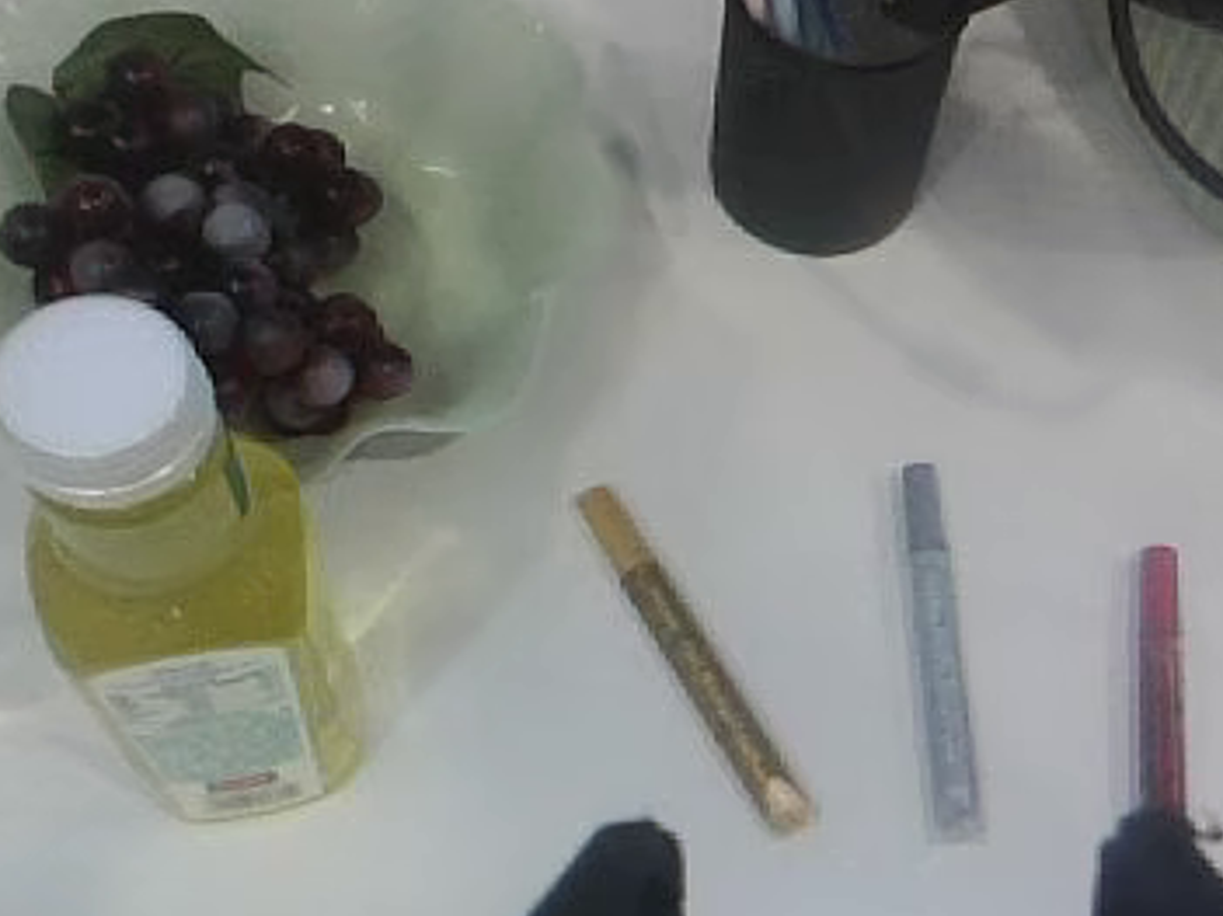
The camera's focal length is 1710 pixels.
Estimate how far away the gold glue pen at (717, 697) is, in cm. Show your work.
Physical size ≈ 13.0 cm
Edges: (590, 492), (797, 827)
Size in pixels = sqrt((797 - 590)^2 + (827 - 492)^2) = 394 px
Depth = focal length * physical size / size in pixels = 1710 * 13.0 / 394 = 56.4 cm
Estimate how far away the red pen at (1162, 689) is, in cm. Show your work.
Physical size ≈ 8.9 cm
Edges: (1162, 548), (1162, 809)
Size in pixels = 809 - 548 = 261 px
Depth = focal length * physical size / size in pixels = 1710 * 8.9 / 261 = 58.3 cm
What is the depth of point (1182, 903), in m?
0.104
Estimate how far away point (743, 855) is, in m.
0.519
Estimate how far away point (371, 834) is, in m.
0.508
